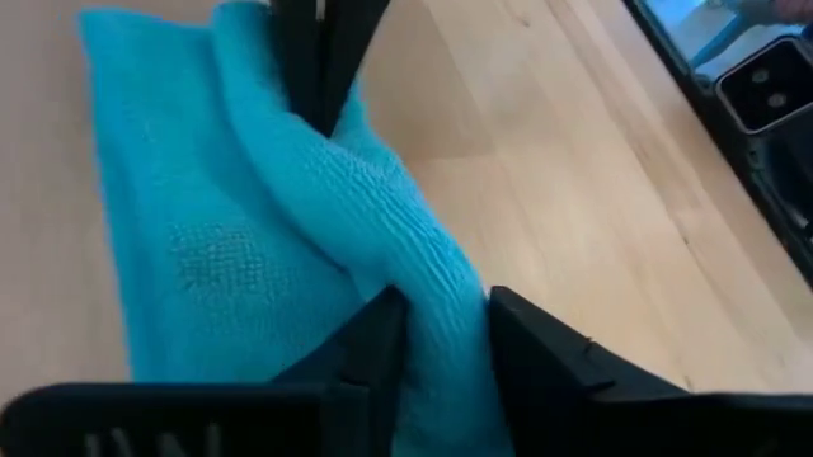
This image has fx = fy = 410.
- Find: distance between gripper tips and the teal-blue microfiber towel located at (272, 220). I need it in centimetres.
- 5.5 centimetres in a straight line.
